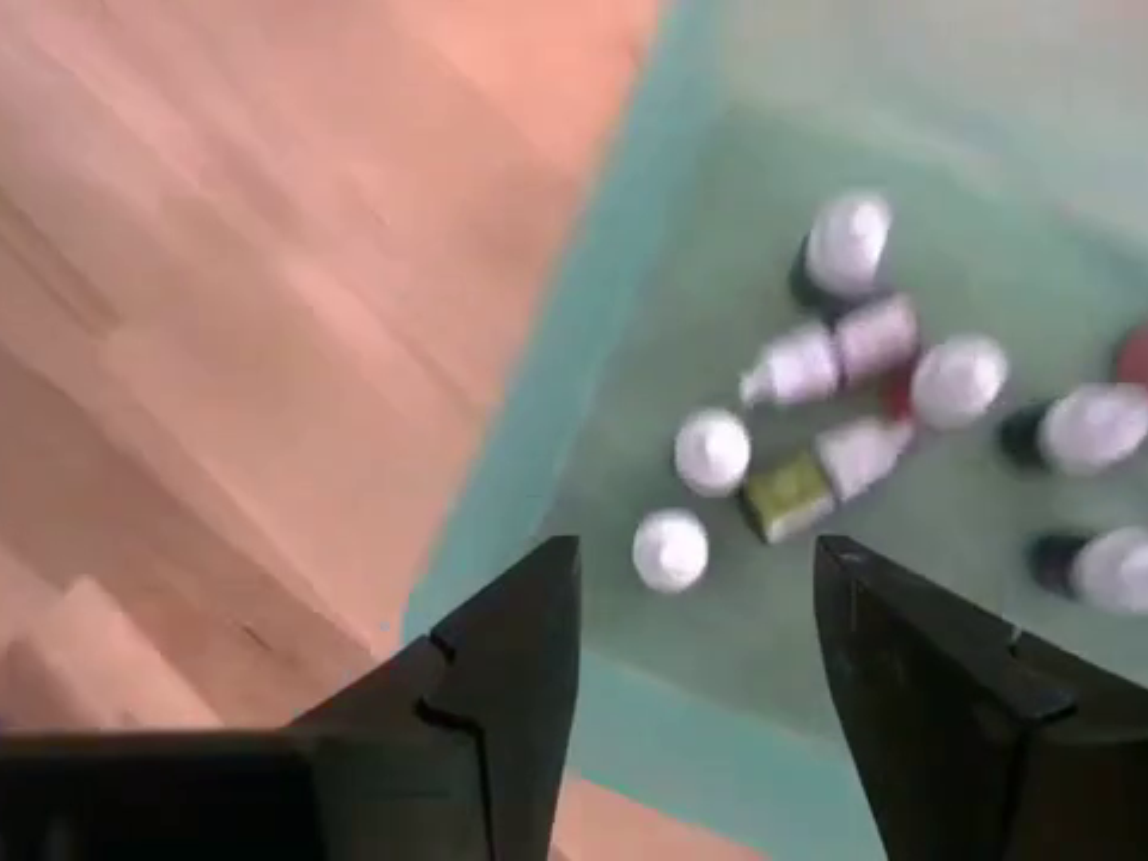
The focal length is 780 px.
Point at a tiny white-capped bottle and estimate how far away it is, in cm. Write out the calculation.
Location: (711, 446)
Edges: (712, 410), (712, 496)
Size in pixels = 496 - 410 = 86 px
Physical size ~ 2.3 cm
Depth = focal length * physical size / size in pixels = 780 * 2.3 / 86 = 20.9 cm
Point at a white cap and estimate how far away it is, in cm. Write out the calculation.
Location: (670, 551)
Edges: (669, 510), (669, 591)
Size in pixels = 591 - 510 = 81 px
Physical size ~ 2.2 cm
Depth = focal length * physical size / size in pixels = 780 * 2.2 / 81 = 21.2 cm
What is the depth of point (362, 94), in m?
0.229
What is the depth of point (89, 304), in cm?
22.5
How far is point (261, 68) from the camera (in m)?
0.230
